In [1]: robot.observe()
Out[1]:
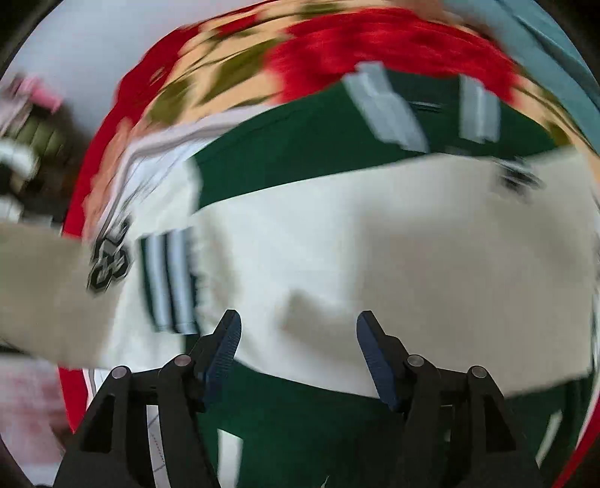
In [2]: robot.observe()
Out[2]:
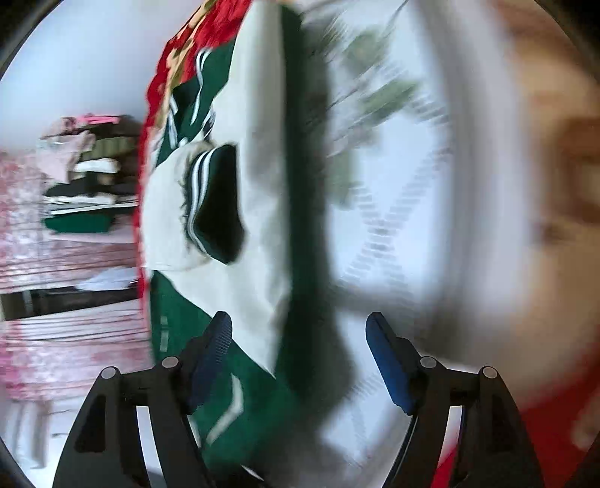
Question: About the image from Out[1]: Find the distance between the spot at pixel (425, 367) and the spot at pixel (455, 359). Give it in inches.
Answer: ~3.4 in.

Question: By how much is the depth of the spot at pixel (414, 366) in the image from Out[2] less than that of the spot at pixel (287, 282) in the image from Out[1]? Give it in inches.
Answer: 3.9 in.

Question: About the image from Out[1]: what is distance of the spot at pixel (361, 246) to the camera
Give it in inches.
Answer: ~6.3 in.

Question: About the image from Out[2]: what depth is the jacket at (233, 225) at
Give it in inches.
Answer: ~6.2 in.

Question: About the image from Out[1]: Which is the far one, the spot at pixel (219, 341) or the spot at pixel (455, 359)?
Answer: The spot at pixel (455, 359).

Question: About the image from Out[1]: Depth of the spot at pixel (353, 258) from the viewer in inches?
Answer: ~6.3 in.

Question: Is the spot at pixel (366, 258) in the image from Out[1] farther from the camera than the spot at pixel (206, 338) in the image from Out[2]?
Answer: Yes.

